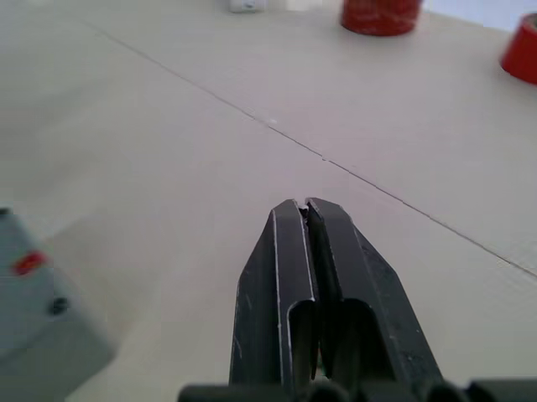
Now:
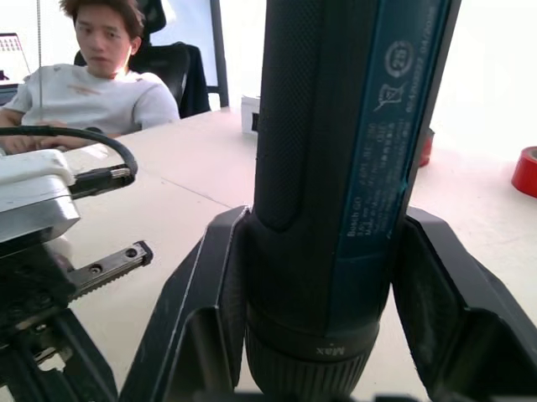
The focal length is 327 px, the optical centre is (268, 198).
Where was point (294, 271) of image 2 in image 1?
moved
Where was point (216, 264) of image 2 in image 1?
on the gripper
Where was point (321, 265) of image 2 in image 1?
moved
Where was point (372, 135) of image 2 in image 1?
moved
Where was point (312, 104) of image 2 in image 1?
moved
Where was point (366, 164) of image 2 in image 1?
moved
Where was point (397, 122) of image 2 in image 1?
moved
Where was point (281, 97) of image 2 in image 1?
moved
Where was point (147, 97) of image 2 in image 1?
out of view
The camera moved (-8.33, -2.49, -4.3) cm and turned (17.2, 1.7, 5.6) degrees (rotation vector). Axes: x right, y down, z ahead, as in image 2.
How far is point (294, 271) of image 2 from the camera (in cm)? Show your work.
Same point in image 1: it moved, so can't triangulate
Depth ≈ 7.3 cm
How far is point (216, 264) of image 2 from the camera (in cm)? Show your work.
Same point in image 1: it moves with the camera, so can't triangulate
Depth ≈ 6.6 cm
